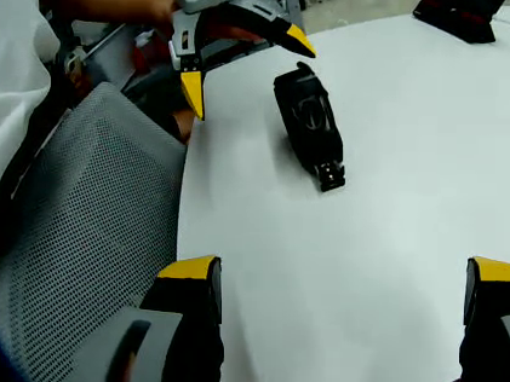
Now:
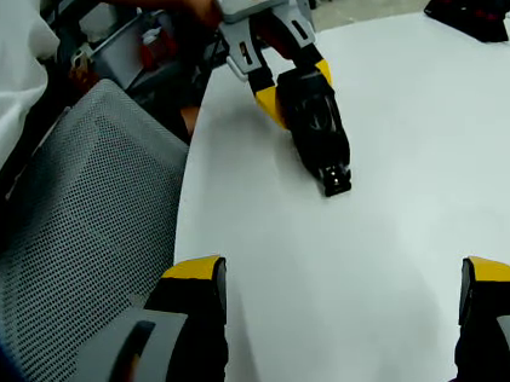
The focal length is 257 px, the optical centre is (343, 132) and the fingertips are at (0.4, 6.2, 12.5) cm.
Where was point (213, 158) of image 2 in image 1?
[212, 159]
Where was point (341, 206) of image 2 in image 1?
[335, 202]
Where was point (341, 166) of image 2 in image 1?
[336, 162]
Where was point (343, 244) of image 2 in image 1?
[338, 239]
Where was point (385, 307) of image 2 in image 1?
[381, 304]
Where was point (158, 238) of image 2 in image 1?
[159, 237]
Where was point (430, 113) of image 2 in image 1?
[419, 112]
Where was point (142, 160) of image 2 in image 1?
[142, 161]
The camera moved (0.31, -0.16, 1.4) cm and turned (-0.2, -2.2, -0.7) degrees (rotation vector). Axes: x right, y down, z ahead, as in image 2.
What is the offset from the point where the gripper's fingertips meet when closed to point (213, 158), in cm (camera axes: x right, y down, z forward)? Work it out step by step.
In image 1: (212, 159)
Lens distortion: too large to triangulate
Depth by eye ≈ 27.7 cm
Right of the camera ≈ -15.4 cm
Down from the camera ≈ 3.1 cm
Offset = (right, down, depth) - fingertips = (-15.4, 3.1, 27.7) - (0.4, 6.2, 12.5) = (-15.8, -3.1, 15.2) cm
Between the fingers? no
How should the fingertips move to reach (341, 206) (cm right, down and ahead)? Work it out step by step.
In image 1: (335, 202)
Lens distortion: small
Without the rotation = (335, 202) rotated by (0.2, 2.2, 0.7) degrees = (344, 201)
Disparity in y = 201 - 206 = -5 px, too small to triangulate
Depth by eye ≈ 21.0 cm
Right of the camera ≈ -0.2 cm
Down from the camera ≈ 6.2 cm
Offset = (right, down, depth) - fingertips = (-0.2, 6.2, 21.0) - (0.4, 6.2, 12.5) = (-0.6, 0.0, 8.5) cm
Between the fingers? no
